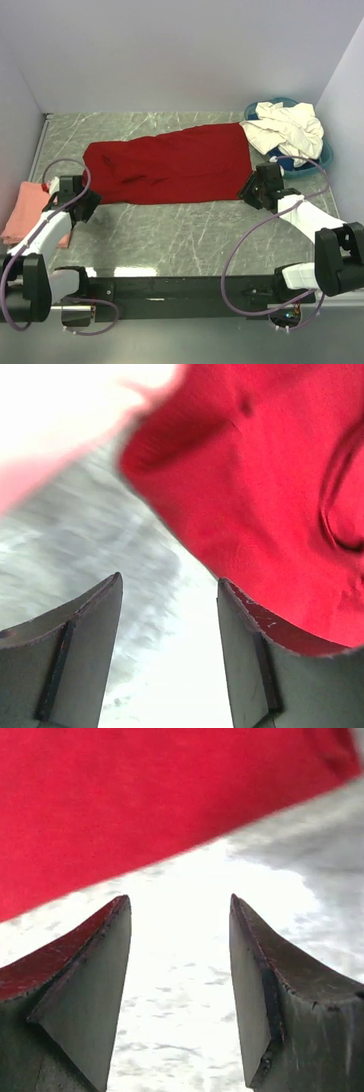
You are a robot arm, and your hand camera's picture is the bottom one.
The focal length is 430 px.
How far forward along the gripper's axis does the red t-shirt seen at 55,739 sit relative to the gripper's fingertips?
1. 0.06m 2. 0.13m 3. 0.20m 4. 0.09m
4
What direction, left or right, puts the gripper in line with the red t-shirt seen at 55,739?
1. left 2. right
1
